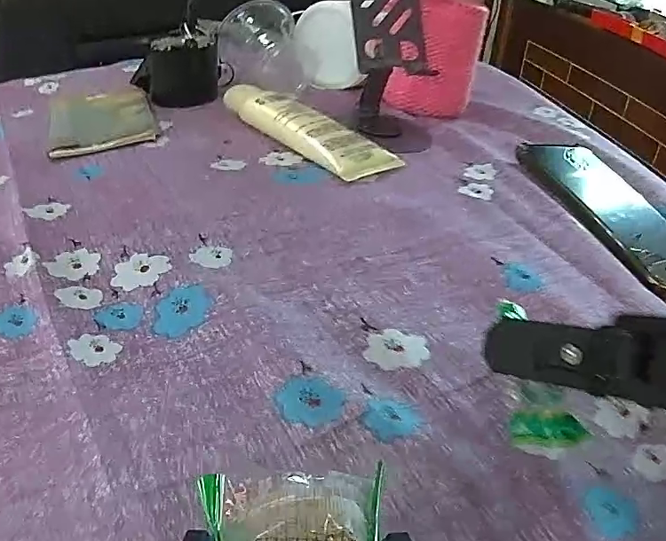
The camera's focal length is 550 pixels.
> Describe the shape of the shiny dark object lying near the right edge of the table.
It is a flat, elongated rectangle.
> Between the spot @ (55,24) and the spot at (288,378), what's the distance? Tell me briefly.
Somewhere around 129.1 cm.
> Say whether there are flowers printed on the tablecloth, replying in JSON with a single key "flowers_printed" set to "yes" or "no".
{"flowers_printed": "yes"}
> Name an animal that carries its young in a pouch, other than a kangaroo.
A koala carries its young in a pouch.
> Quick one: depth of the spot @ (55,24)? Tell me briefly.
110.8 cm.
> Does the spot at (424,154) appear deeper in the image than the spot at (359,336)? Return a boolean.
True
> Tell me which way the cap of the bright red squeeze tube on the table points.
The squeeze tube is pale yellow, not bright red, and its cap end points toward the upper left.
